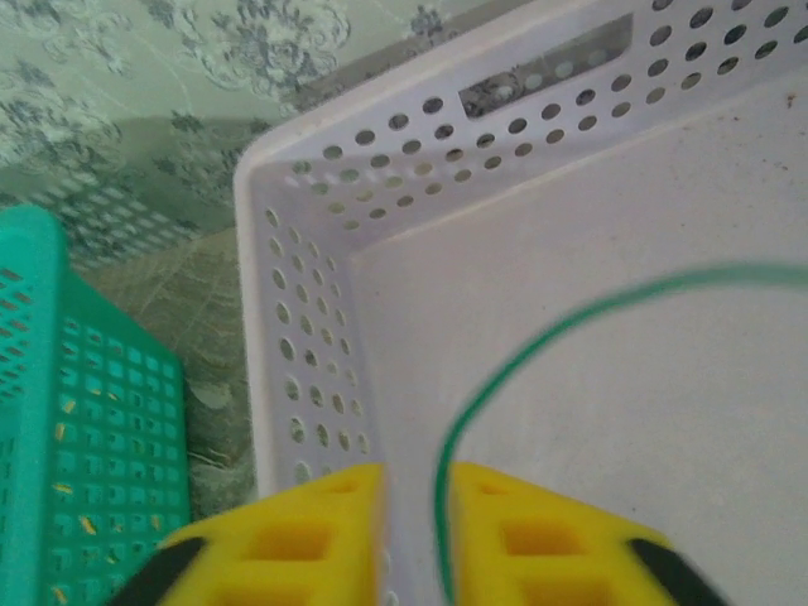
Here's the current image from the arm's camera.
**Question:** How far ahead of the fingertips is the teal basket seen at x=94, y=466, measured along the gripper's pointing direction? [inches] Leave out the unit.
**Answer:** 2.6

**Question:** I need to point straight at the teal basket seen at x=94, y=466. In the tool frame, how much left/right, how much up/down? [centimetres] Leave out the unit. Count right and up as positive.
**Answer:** -11.8, -5.9

